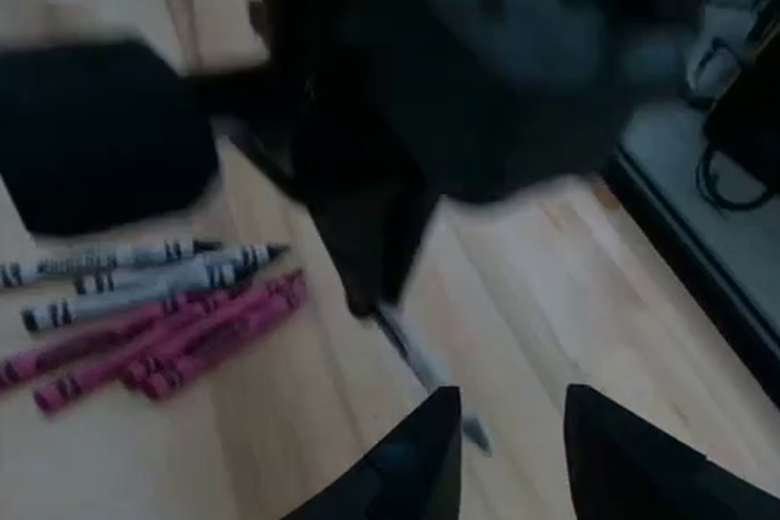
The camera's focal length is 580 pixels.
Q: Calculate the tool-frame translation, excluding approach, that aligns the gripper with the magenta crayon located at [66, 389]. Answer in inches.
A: Go 6.0in left and 1.8in down.
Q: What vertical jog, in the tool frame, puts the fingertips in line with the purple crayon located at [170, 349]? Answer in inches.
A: Move 1.6in down.
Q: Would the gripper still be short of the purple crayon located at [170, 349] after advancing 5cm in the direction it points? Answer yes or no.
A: yes
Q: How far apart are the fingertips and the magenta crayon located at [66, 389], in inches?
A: I'd put it at 7.2in.
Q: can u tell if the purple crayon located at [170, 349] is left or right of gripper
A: Confirmed: left.
